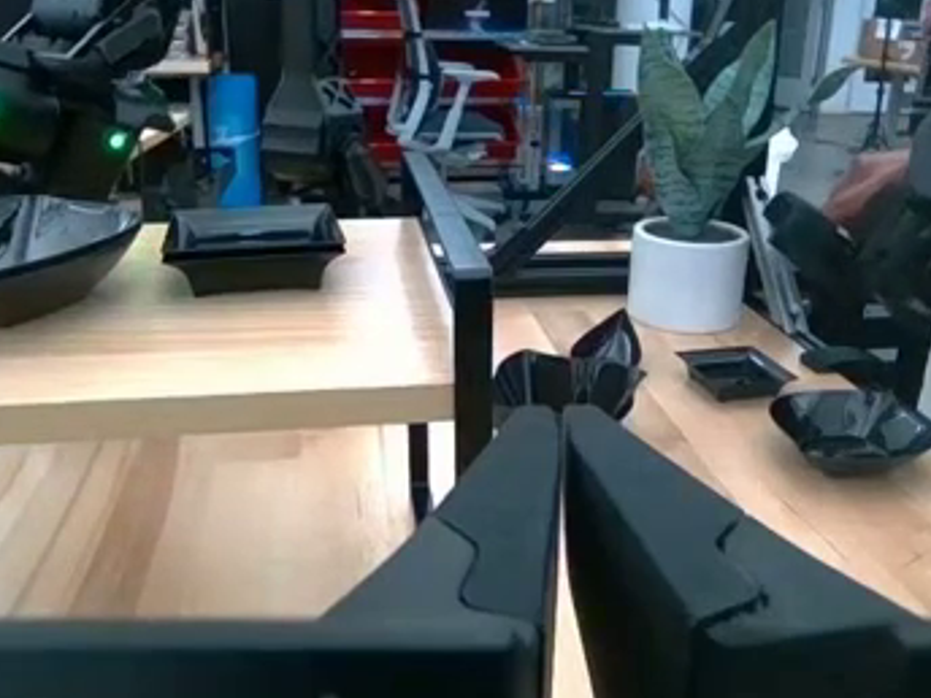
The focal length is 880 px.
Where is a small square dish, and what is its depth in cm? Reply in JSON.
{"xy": [737, 374], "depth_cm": 60.1}
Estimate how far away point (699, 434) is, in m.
0.540
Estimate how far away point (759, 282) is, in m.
0.744
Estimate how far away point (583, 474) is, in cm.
9.0
